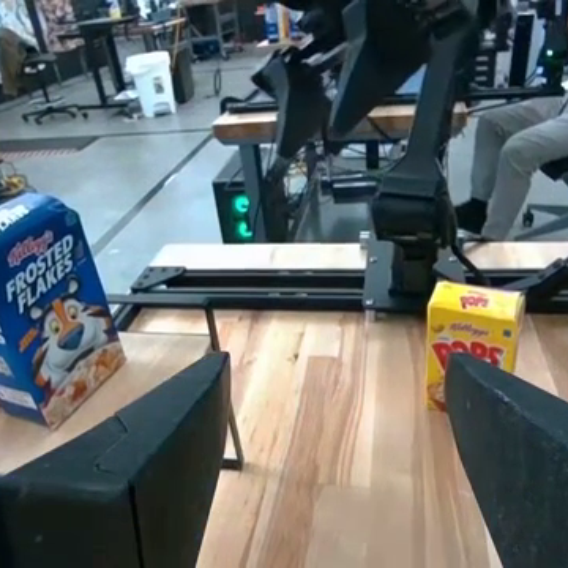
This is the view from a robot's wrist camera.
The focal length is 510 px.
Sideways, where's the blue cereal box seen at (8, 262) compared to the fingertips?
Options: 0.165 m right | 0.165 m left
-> 0.165 m left
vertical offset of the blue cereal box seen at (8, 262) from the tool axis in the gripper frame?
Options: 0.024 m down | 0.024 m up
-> 0.024 m down
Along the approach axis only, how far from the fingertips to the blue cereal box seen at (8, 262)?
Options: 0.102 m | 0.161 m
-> 0.161 m
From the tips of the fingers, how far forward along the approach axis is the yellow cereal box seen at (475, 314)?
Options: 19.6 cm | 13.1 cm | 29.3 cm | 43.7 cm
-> 29.3 cm
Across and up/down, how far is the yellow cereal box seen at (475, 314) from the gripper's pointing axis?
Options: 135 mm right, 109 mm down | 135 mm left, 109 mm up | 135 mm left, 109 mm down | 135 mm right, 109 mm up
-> 135 mm right, 109 mm down
